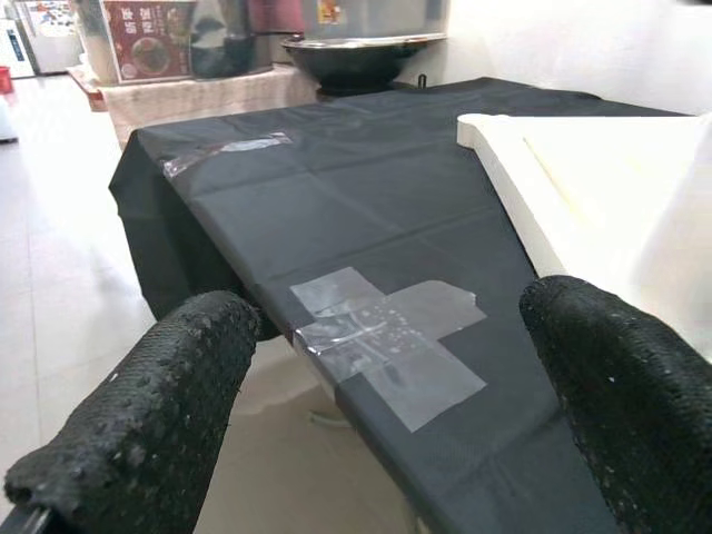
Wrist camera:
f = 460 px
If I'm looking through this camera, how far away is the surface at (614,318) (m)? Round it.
The camera is 0.08m from the surface at (614,318).
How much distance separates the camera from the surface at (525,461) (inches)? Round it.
Around 8in.
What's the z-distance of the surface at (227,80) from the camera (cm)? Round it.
Looks like 129cm.
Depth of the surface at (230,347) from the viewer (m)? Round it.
Roughly 0.09m.
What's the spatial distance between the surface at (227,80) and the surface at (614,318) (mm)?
About 1400mm.
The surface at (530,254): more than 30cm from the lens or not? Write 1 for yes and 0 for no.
1
